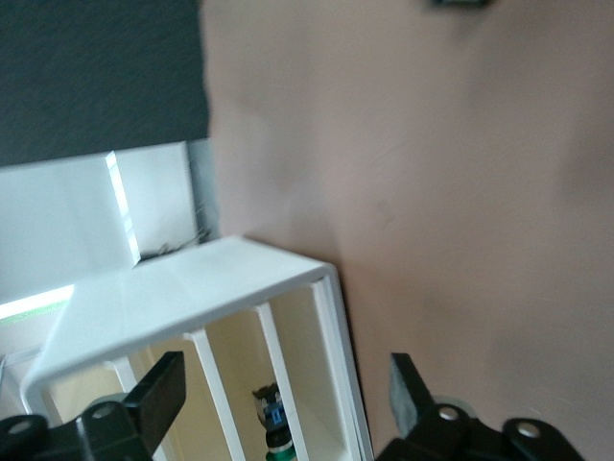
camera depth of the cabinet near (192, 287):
43.0 centimetres
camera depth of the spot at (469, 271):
25.6 centimetres
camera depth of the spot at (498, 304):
24.2 centimetres
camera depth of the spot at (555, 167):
19.0 centimetres
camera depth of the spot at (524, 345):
23.3 centimetres
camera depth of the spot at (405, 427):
12.6 centimetres
